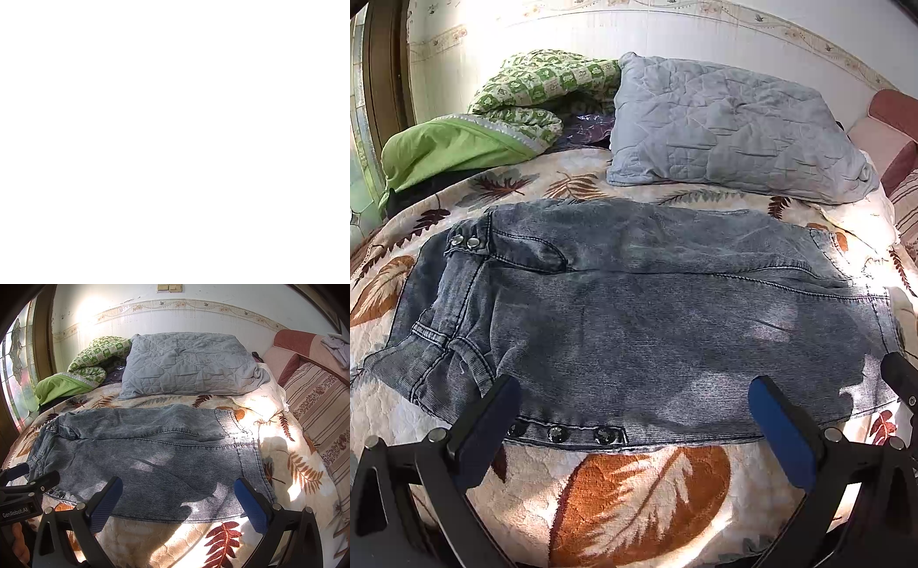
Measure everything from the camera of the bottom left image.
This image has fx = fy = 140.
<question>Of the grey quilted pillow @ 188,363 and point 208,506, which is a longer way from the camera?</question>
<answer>the grey quilted pillow @ 188,363</answer>
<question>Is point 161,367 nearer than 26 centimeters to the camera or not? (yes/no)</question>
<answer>no</answer>
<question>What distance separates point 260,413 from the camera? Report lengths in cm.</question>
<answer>41.8 centimeters</answer>
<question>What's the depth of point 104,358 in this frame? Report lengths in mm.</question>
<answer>537 millimeters</answer>
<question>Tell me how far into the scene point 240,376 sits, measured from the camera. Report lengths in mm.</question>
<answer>441 millimeters</answer>
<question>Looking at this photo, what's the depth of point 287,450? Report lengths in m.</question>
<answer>0.293 meters</answer>
